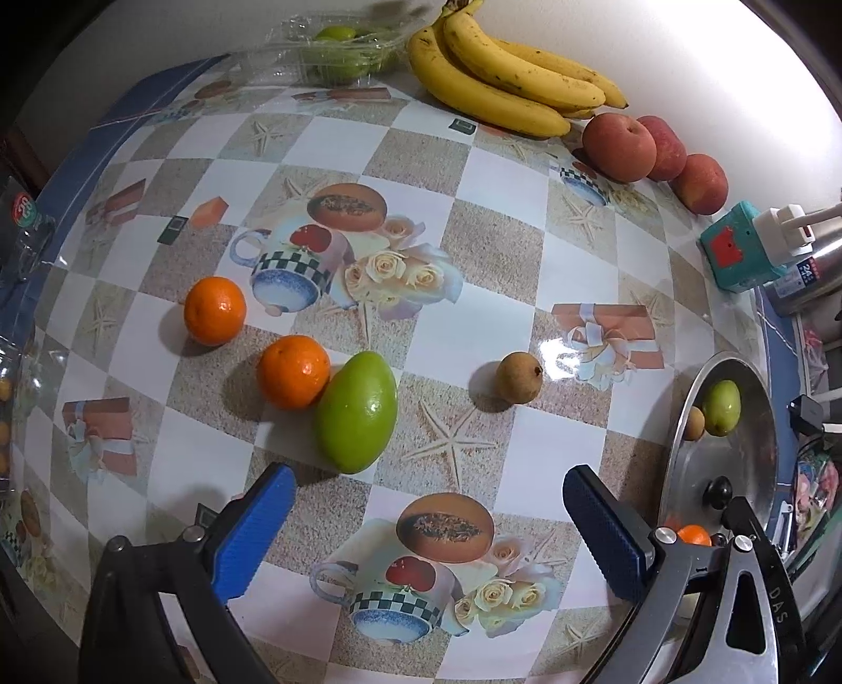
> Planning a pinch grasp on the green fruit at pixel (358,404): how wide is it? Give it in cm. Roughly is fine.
roughly 5 cm
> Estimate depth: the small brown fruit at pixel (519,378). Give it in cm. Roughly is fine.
roughly 15 cm
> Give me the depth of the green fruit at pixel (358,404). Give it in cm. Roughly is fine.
roughly 13 cm
